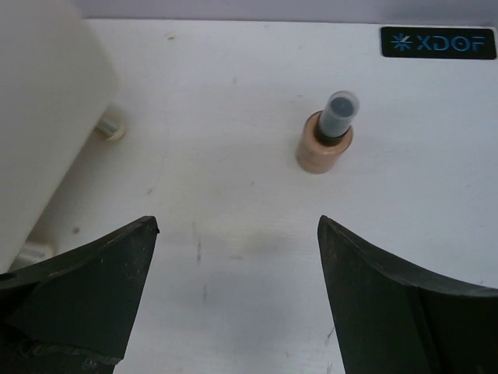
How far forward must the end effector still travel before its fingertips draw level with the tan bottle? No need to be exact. Approximately 79 mm.
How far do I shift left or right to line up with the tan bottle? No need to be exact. Should be 59 mm to the right.
